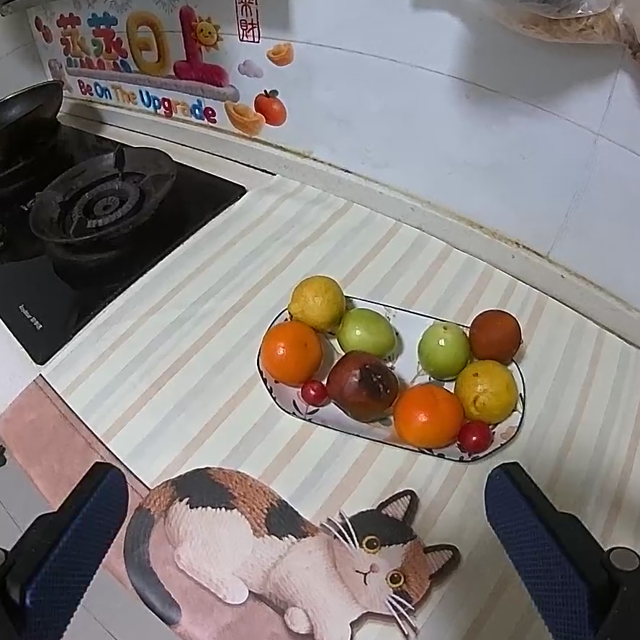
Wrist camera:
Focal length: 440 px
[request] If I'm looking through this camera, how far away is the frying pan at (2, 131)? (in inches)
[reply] Approximately 24.1 inches.
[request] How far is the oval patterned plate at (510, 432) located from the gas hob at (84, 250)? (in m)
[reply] Approximately 0.599 meters.
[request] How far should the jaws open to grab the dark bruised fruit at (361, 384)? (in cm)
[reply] Approximately 6.4 centimeters.
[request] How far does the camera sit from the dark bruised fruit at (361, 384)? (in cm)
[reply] Approximately 38.0 centimeters.
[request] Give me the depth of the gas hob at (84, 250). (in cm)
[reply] Approximately 58.5 centimeters.
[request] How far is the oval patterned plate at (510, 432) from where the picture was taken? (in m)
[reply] Approximately 0.386 meters.
